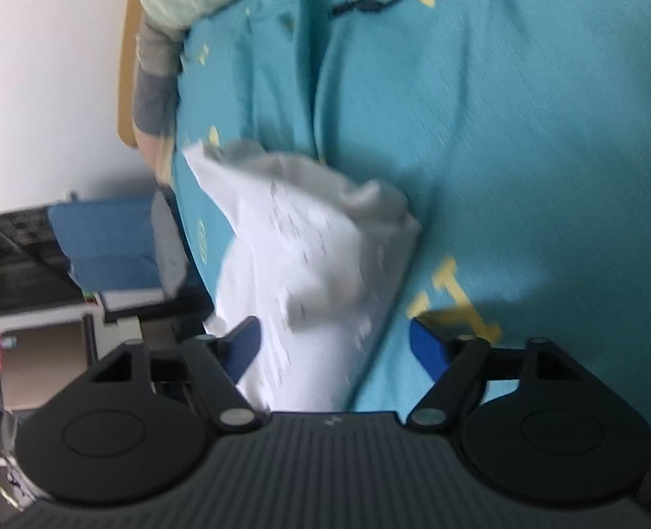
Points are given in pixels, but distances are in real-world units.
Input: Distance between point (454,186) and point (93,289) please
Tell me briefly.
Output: Point (454,186) and point (93,289) are 1901 mm apart.
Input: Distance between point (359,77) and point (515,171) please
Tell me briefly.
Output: Point (359,77) and point (515,171) are 120 mm apart.
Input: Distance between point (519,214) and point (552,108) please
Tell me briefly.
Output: Point (519,214) and point (552,108) are 42 mm apart.
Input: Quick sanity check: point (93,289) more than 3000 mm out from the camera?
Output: no
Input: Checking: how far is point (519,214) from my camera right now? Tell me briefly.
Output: In camera coordinates, point (519,214) has a depth of 104 mm.
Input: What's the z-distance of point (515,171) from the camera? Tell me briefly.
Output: Measured from the camera, point (515,171) is 103 mm away.
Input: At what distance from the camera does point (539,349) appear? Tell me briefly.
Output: The distance between the lens and point (539,349) is 78 mm.
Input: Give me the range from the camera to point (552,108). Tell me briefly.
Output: Point (552,108) sits 85 mm from the camera.
